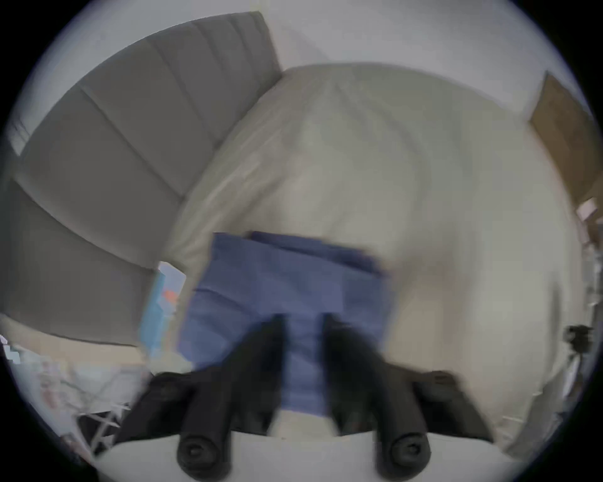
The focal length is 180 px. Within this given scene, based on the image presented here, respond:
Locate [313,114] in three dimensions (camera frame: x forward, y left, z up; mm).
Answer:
(369, -30, 314)

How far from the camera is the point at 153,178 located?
0.801 ft

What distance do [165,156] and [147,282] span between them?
9.67 inches

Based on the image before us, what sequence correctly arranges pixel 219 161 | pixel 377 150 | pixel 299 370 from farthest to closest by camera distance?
pixel 219 161
pixel 377 150
pixel 299 370

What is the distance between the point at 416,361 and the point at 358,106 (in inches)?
21.41

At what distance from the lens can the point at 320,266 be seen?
20.0cm

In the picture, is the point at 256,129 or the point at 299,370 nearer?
the point at 299,370

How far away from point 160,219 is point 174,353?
0.248m

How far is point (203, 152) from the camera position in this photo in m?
0.354

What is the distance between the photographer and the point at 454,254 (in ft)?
0.652

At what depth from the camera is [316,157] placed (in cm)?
30.0

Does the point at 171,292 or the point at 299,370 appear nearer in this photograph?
the point at 299,370

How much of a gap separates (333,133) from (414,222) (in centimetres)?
24.3

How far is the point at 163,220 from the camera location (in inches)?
11.46

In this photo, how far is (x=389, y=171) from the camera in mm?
267

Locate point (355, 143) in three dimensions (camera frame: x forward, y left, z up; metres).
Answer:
(0.303, -0.104, 0.190)

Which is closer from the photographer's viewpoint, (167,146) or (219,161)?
(167,146)

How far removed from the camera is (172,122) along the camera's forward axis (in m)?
0.243

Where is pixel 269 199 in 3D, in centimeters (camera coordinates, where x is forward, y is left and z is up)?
(27.7, 5.1, 6.8)

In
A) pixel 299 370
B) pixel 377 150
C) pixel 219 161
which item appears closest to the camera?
pixel 299 370

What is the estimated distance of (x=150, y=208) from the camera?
0.830ft

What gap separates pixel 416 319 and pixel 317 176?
0.256 metres

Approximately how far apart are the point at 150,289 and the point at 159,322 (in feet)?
0.210
